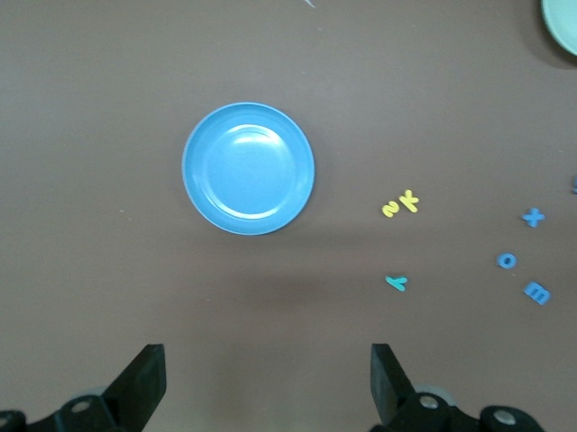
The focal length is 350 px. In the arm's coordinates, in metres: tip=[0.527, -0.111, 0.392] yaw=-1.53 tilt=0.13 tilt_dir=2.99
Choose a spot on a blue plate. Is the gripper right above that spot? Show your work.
Blue plate: at (250, 169)
Going straight down, the gripper lands at: (290, 206)
Error right in the picture ≈ -0.062 m
Error up in the picture ≈ 0.057 m
Picture right, in the arm's axes = (cos(yaw), sin(yaw)) = (cos(-1.53), sin(-1.53)) = (0.041, -0.999)
Picture up, in the arm's axes = (-sin(yaw), cos(yaw)) = (0.999, 0.041)
Move = error right × picture right + error up × picture up = -0.062 × (0.041, -0.999) + 0.057 × (0.999, 0.041) = (0.054, 0.064) m
Target = tip + move = (0.527, -0.111) + (0.054, 0.064) = (0.581, -0.047) m
Length of the move = √(0.054² + 0.064²) = 0.084 m
Lined up (within 0.02 m)? 0.084 ≥ 0.02, so no
